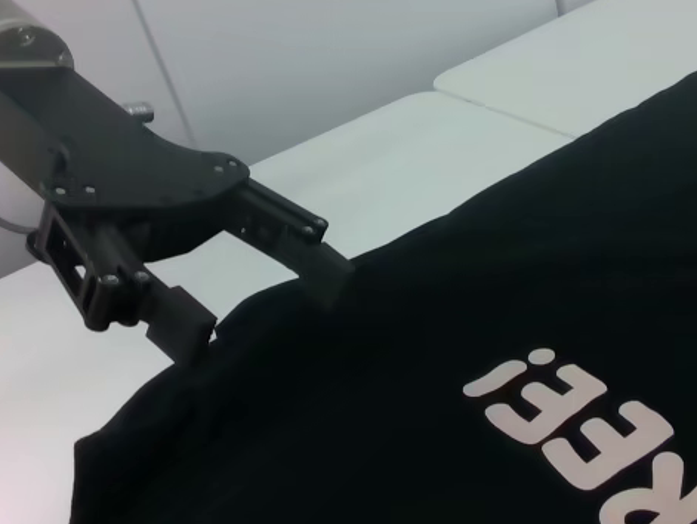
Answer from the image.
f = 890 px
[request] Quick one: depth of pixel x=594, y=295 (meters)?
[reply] 0.485 meters
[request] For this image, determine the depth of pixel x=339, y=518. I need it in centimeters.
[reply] 40.7 centimeters
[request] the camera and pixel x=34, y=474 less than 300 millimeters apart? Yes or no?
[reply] no
